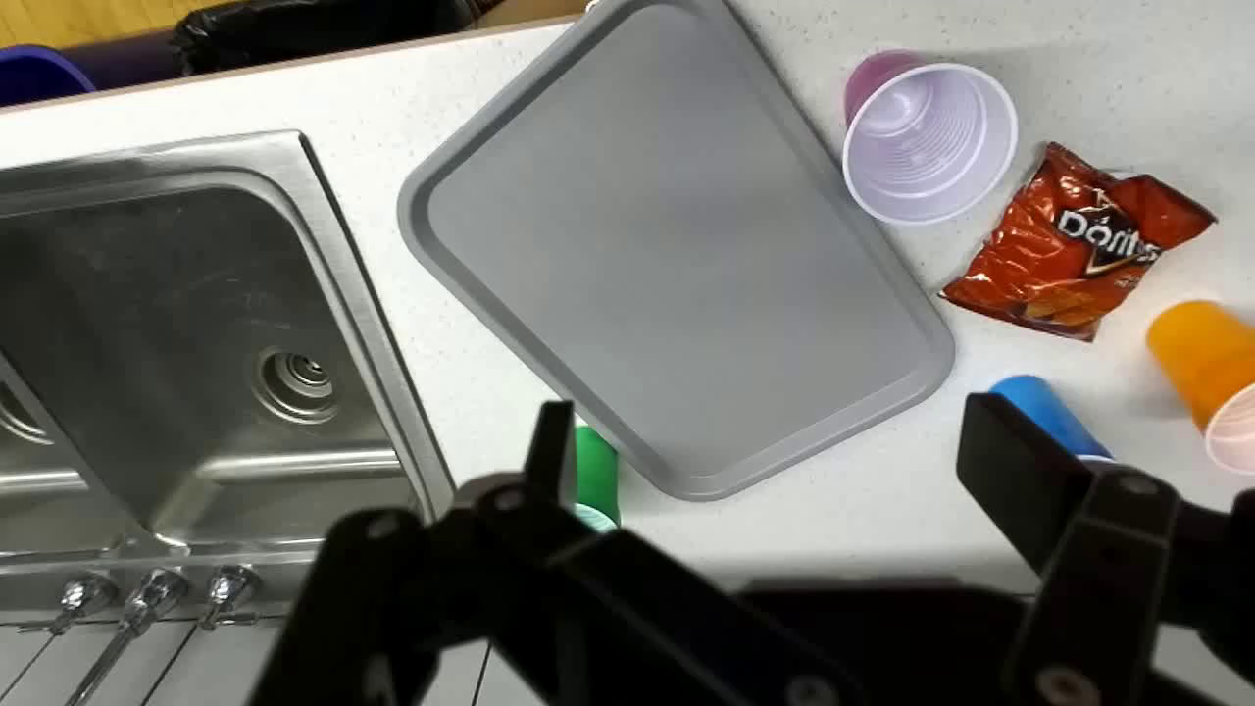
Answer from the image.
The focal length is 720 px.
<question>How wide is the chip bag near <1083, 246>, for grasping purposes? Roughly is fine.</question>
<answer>Edge to edge, the chip bag near <1083, 246> spans 10 cm.</answer>
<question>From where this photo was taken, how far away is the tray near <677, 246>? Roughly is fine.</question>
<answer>Along the camera's viewing axis, the tray near <677, 246> is 57 cm out.</answer>
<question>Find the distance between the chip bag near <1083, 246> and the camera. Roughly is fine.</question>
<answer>The chip bag near <1083, 246> lies at roughly 50 cm from the camera.</answer>
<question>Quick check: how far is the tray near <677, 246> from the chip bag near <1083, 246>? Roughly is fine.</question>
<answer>As the crow flies, the tray near <677, 246> to the chip bag near <1083, 246> is 29 cm.</answer>
